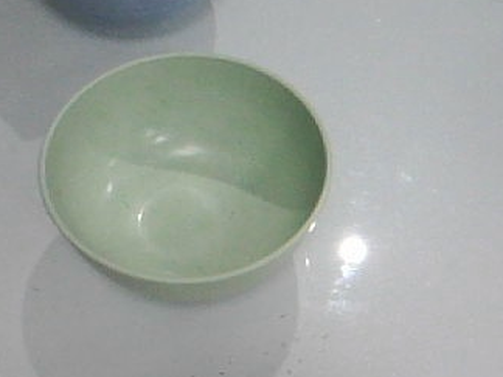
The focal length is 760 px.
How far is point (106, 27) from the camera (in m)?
0.480
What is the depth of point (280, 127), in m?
0.383
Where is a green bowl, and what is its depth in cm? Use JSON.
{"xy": [183, 165], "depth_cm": 40.8}
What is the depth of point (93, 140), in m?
0.381
